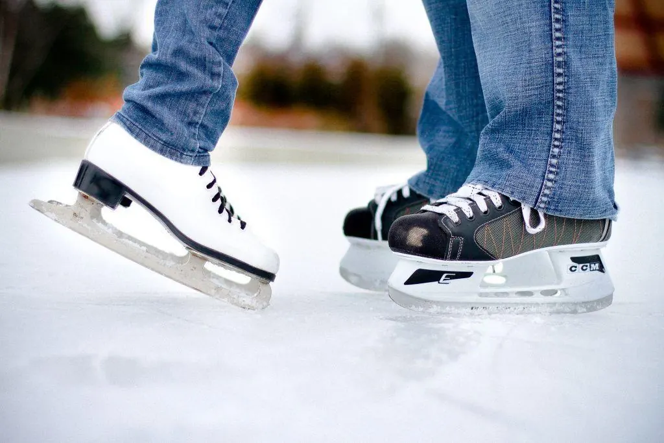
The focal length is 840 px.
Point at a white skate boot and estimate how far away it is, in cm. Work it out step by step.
Location: (174, 211)
Endpoints: (80, 165), (272, 280)
Size in pixels = sqrt((272 - 80)**2 + (280 - 165)**2) = 224 px
Physical size ~ 27.1 cm
Distance = focal length * physical size / size in pixels = 840 * 27.1 / 224 = 101.6 cm
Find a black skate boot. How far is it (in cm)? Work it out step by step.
Location: (497, 257)
Endpoints: (390, 247), (605, 267)
Size in pixels = sqrt((605 - 390)**2 + (267 - 247)**2) = 216 px
Physical size ~ 26.8 cm
Distance = focal length * physical size / size in pixels = 840 * 26.8 / 216 = 104.2 cm
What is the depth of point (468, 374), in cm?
83.1
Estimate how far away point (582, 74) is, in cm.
102.9
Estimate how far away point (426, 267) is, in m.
1.014
